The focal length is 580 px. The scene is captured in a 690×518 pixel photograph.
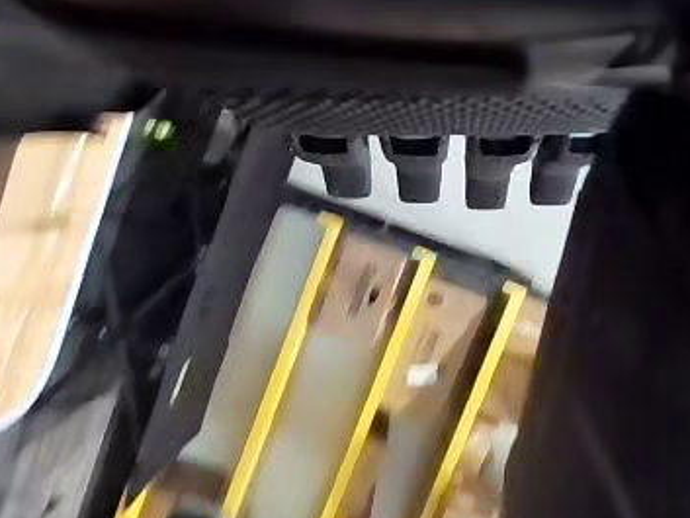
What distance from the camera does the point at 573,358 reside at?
2.35 inches

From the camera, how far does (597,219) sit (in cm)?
5.7

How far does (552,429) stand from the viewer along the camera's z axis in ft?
0.204

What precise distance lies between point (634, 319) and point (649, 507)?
0.019 meters

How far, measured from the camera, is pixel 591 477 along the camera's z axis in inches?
2.29

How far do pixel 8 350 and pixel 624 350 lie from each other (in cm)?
68.4

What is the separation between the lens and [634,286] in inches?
2.13

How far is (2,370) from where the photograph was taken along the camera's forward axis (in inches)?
25.31

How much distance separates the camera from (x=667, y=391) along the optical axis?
0.171 ft

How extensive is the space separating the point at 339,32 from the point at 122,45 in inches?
0.80

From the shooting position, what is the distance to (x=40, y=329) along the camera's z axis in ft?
2.206

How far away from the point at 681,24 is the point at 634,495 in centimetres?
4.5

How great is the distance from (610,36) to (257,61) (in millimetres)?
30

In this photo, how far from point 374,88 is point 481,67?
1.1 centimetres

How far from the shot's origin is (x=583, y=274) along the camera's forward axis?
5.9cm

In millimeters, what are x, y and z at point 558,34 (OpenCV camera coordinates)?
(17, -18, 45)

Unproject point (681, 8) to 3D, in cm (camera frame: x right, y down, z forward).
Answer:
(2.6, -1.9, 4.2)

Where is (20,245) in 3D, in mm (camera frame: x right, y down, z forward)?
(-288, -11, 582)
